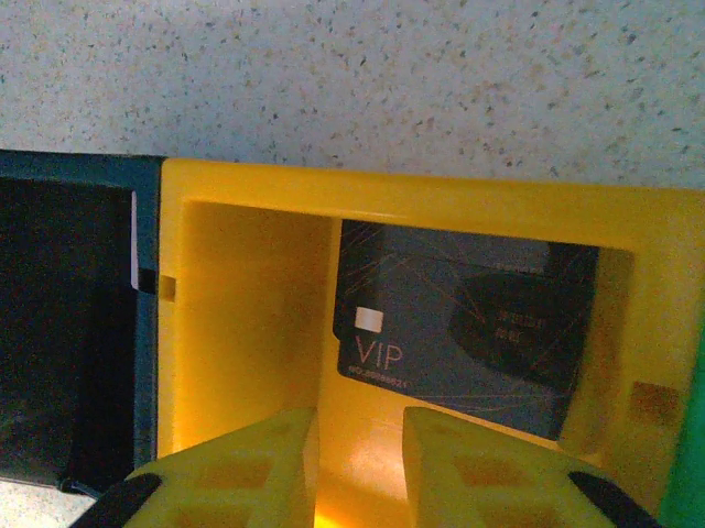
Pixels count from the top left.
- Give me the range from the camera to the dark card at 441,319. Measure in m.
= 0.157
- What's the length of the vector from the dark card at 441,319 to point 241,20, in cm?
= 15.7
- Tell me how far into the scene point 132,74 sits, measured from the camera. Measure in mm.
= 227
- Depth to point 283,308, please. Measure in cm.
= 16.0
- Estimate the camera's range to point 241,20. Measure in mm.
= 191
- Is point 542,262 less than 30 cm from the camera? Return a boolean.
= True
